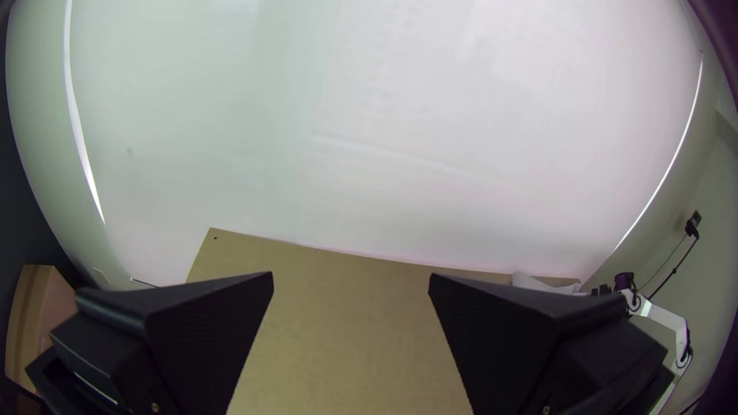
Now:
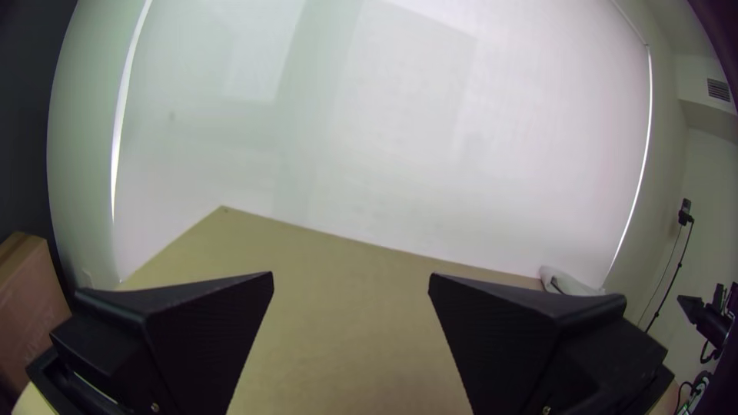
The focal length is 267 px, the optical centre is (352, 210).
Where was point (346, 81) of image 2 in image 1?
[331, 86]
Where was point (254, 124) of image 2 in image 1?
[222, 146]
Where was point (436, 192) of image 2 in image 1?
[440, 205]
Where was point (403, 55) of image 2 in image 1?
[414, 45]
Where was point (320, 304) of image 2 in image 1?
[317, 361]
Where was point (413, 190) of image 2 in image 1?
[414, 204]
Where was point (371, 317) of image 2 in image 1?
[361, 368]
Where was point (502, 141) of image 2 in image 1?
[526, 152]
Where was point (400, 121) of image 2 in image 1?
[405, 134]
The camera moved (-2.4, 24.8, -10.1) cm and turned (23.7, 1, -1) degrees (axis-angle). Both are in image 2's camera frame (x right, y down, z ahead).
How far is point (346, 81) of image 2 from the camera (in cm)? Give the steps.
In image 1: (331, 86)
Lens distortion: too large to triangulate
Estimated depth ≈ 51.4 cm
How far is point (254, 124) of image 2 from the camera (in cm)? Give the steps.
In image 1: (222, 146)
Lens distortion: too large to triangulate
Estimated depth ≈ 52.9 cm
